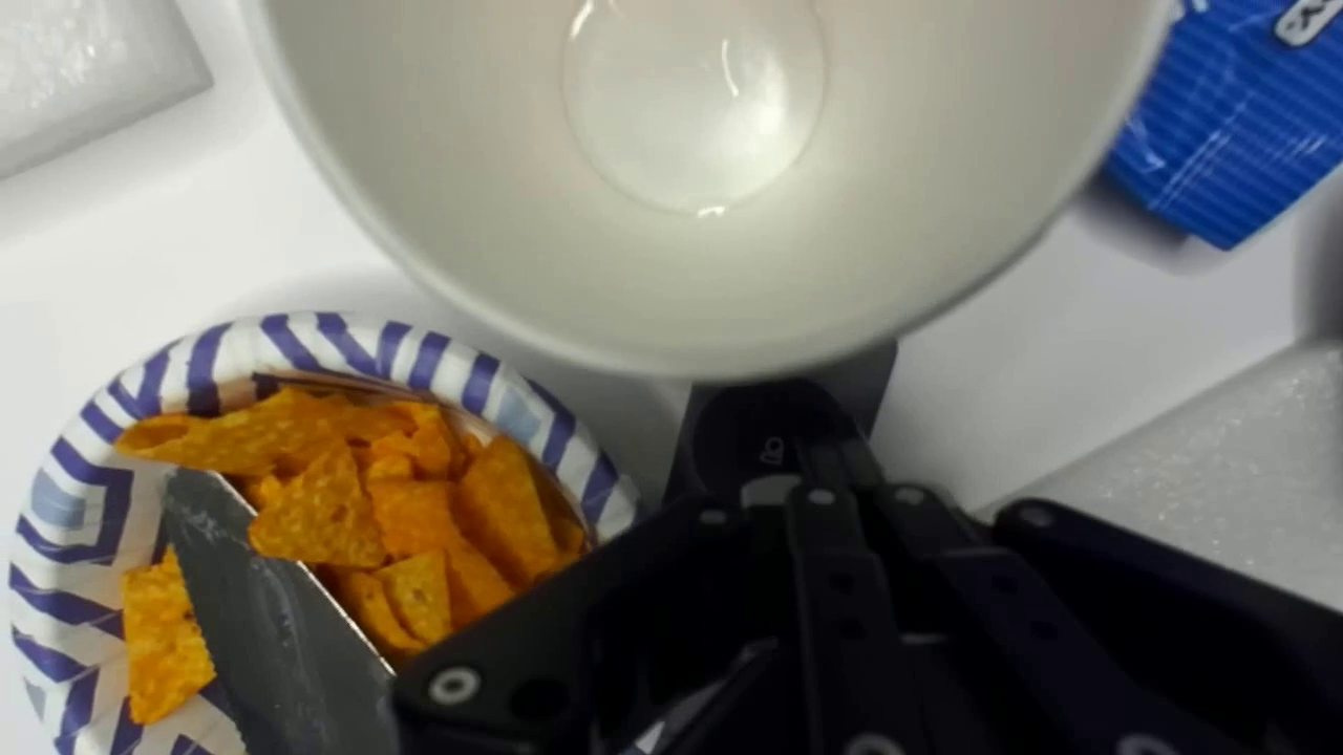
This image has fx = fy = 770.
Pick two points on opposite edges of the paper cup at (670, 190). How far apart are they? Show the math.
Real size ≈ 7.3 cm
Edges: (333, 190), (1075, 190)
Apparent size = 1075 - 333 = 742 px
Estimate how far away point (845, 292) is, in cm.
9.1
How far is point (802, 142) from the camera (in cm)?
17.7
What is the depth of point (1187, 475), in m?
0.194
